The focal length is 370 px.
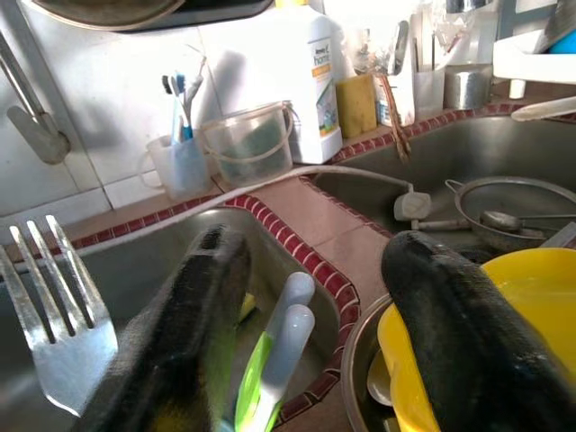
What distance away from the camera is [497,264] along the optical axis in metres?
0.201

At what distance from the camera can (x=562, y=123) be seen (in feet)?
1.802

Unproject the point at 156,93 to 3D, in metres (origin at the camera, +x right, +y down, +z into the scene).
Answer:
(-0.184, -0.165, 0.493)

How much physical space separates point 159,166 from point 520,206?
551 mm

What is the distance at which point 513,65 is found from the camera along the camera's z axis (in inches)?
23.59

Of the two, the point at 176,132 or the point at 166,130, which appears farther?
the point at 166,130

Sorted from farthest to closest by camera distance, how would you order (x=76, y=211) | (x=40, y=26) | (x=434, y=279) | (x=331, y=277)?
1. (x=76, y=211)
2. (x=40, y=26)
3. (x=331, y=277)
4. (x=434, y=279)

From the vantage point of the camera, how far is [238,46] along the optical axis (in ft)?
1.699

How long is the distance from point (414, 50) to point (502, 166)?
0.852 ft

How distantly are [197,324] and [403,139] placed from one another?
23.28 inches

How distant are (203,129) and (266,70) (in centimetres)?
14.7

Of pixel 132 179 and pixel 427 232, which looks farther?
pixel 427 232

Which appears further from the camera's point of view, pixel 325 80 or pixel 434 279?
pixel 325 80

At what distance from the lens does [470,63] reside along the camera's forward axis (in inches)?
25.15

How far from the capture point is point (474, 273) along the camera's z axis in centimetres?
7.2

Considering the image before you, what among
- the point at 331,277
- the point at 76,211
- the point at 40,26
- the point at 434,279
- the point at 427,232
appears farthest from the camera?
the point at 427,232

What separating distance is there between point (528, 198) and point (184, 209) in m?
0.529

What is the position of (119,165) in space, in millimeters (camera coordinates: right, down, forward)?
(-240, -68, 505)

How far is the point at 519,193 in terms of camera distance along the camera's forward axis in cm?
58.1

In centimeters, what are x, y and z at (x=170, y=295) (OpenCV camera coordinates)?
(-2.2, 1.5, 6.6)

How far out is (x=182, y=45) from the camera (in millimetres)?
486

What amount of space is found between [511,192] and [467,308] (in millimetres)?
617

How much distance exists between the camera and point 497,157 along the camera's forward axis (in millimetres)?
637
